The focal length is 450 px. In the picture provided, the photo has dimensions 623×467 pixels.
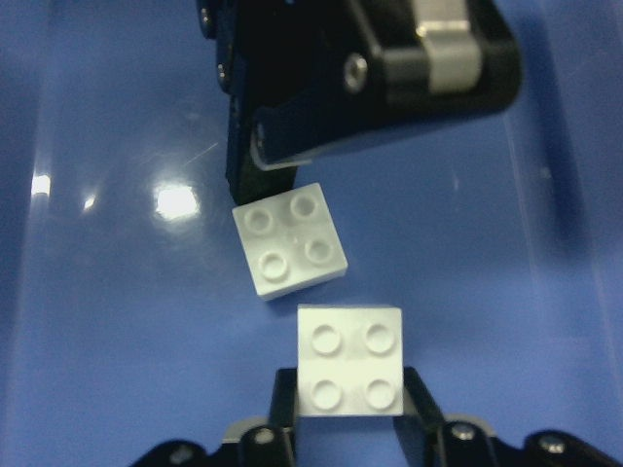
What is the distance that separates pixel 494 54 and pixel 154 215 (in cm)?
14.3

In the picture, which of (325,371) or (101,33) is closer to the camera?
(325,371)

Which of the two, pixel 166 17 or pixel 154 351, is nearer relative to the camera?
pixel 154 351

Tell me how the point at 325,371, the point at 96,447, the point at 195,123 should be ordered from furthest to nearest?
the point at 195,123 > the point at 96,447 > the point at 325,371

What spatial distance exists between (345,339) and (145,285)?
0.261 ft

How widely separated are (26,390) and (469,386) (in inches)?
6.18

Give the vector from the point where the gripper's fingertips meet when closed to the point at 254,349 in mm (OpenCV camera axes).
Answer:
(-33, -16, 2)

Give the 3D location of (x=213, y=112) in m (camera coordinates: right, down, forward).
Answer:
(-0.040, -0.049, 0.184)

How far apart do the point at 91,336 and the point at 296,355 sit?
75 millimetres

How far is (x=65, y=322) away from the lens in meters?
0.165

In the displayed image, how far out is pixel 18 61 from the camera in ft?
0.586

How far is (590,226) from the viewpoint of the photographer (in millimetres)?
172

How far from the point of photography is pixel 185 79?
0.187m

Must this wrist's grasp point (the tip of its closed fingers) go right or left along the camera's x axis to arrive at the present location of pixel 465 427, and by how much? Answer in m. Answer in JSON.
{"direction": "right", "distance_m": 0.025}

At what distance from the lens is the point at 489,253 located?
171mm

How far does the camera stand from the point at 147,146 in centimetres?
18.0

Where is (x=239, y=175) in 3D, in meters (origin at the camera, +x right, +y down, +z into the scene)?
(-0.024, -0.019, 0.145)

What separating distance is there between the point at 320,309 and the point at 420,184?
0.070 metres

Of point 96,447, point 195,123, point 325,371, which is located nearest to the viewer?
point 325,371

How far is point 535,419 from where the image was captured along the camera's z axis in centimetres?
15.7

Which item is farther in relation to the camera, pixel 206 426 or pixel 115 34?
pixel 115 34

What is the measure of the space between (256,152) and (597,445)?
0.152 m

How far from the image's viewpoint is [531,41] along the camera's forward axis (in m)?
0.191

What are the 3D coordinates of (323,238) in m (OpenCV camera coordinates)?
(0.003, 0.002, 0.151)

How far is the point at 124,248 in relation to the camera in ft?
0.561

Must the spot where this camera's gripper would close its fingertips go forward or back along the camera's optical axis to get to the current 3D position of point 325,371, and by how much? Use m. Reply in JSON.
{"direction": "back", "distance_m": 0.025}

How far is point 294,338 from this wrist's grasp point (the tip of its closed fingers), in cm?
2.7
